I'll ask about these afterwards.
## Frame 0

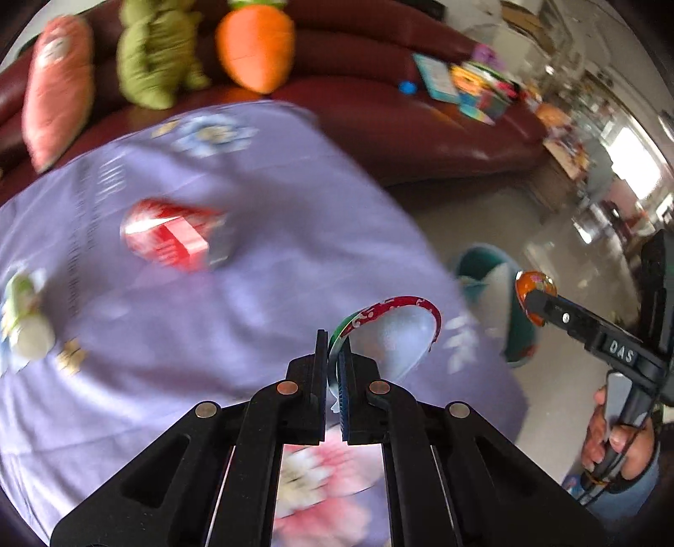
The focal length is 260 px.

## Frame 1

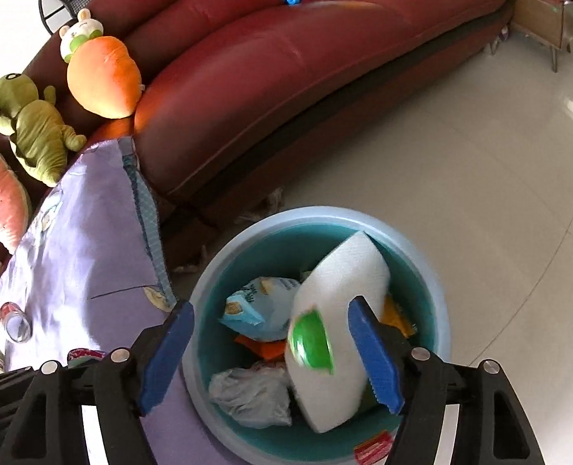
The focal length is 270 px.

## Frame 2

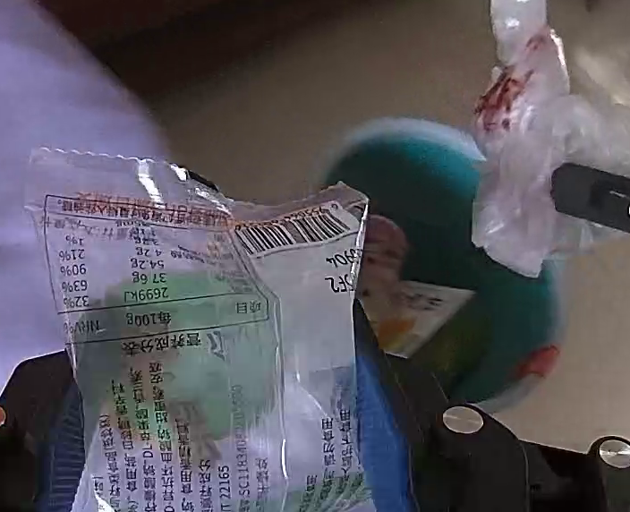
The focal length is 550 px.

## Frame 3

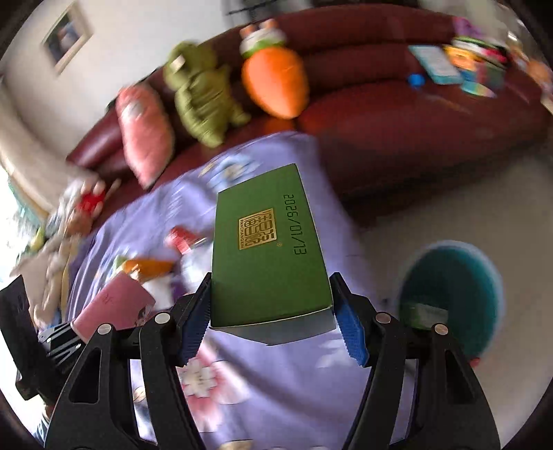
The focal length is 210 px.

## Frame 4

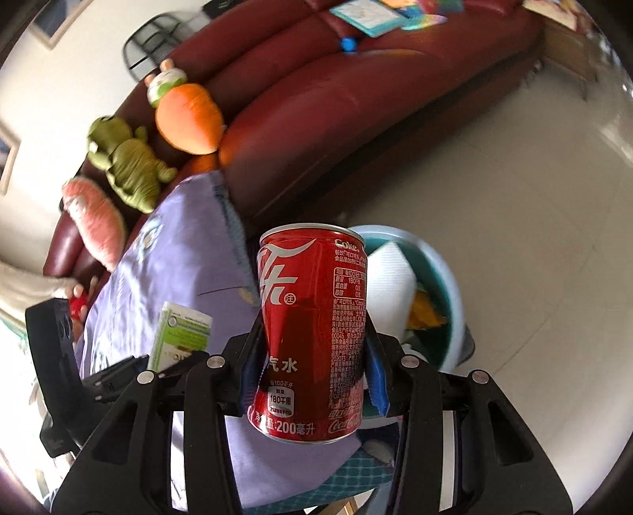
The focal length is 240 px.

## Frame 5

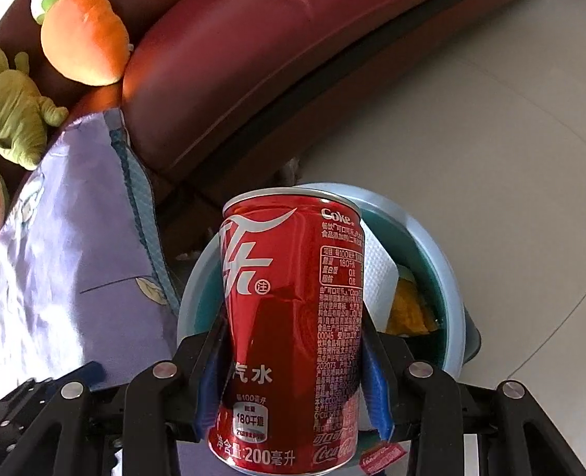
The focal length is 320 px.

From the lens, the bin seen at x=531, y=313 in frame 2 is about 0.432m away.
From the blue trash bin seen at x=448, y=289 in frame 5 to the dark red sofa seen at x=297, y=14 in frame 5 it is 0.488m.
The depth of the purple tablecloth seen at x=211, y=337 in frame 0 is 0.196m.
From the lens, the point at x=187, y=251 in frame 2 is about 0.102m away.
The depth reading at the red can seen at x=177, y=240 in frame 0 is 0.186m.
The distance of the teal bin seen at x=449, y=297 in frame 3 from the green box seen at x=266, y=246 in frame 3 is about 0.476m.
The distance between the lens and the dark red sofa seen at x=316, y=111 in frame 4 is 0.523m.
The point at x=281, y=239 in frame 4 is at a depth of 0.096m.
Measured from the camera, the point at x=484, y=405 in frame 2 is 0.356m away.
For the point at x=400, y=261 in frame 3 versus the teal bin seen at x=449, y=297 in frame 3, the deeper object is the point at x=400, y=261 in frame 3.
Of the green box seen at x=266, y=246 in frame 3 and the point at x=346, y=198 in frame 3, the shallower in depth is the green box seen at x=266, y=246 in frame 3.
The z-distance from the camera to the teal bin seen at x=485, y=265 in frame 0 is 0.447m.
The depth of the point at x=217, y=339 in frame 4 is 0.259m.
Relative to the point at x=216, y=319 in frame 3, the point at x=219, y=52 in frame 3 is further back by 0.631m.
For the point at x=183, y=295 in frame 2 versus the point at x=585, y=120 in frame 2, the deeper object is the point at x=585, y=120 in frame 2.
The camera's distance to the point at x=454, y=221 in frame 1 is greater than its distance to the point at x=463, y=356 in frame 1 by 0.138m.
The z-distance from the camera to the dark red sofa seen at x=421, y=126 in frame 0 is 0.656m.
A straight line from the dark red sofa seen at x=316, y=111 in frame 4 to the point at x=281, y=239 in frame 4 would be 0.550m long.
